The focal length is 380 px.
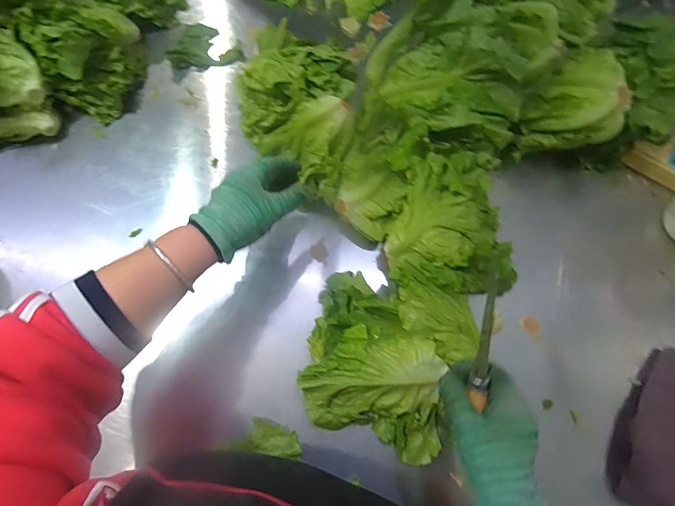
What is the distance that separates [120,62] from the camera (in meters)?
0.540

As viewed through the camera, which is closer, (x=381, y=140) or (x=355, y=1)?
(x=381, y=140)

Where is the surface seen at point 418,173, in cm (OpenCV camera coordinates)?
(9.6, -9.5, 46.4)

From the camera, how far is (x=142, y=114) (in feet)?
1.838

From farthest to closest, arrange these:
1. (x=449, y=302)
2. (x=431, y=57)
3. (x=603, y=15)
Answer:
(x=603, y=15), (x=431, y=57), (x=449, y=302)

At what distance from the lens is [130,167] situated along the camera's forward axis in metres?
0.531

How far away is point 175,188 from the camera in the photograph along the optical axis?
1.761 ft

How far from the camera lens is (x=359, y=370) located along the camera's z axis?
419 millimetres

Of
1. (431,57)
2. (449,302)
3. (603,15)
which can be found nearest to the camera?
(449,302)

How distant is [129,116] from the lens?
55.8 cm

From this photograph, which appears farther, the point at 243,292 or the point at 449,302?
the point at 243,292

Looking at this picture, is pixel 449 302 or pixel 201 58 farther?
pixel 201 58

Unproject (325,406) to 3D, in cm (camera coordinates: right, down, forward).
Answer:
(-1.5, 17.5, 42.9)

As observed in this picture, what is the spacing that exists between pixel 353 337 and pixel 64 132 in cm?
52.7

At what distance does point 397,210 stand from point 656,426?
37.0 cm

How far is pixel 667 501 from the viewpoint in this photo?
1.372 ft

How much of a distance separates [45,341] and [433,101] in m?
0.479

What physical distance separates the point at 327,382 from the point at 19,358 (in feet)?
0.915

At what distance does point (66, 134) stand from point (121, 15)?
19.8 cm

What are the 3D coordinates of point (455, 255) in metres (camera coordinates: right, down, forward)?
(0.136, 0.003, 0.449)

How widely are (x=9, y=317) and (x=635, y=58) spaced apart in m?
0.730

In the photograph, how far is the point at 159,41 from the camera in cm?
60.5

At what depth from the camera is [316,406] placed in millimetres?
428
